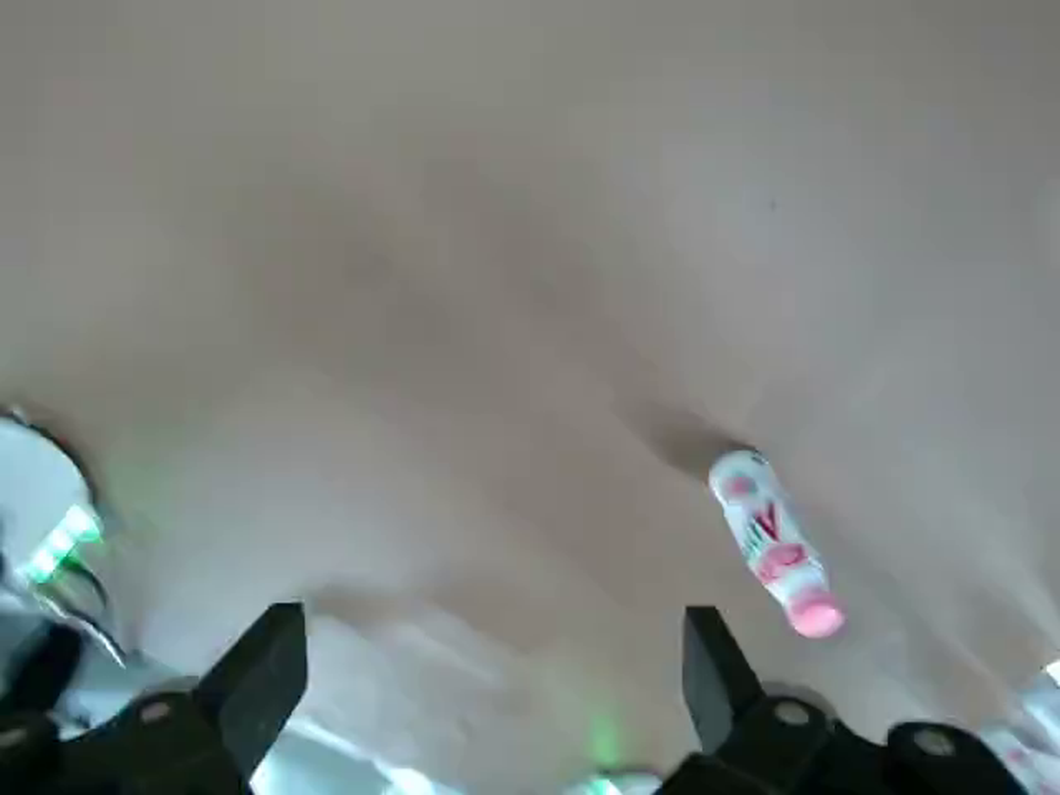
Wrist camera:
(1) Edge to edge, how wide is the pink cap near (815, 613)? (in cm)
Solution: 4.4 cm
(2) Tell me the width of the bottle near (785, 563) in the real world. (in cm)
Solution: 5.8 cm
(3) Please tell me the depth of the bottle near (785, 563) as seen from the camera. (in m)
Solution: 0.570 m
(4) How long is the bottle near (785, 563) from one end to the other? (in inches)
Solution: 7.9 in
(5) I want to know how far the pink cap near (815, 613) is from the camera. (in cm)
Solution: 54.9 cm
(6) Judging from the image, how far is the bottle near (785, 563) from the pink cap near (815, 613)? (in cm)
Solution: 4.7 cm
